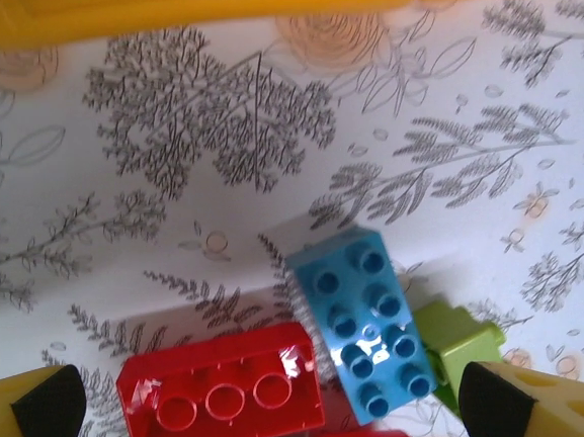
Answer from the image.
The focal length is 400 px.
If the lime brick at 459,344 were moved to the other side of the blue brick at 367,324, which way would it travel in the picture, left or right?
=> left
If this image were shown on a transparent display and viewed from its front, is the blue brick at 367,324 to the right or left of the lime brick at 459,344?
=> left
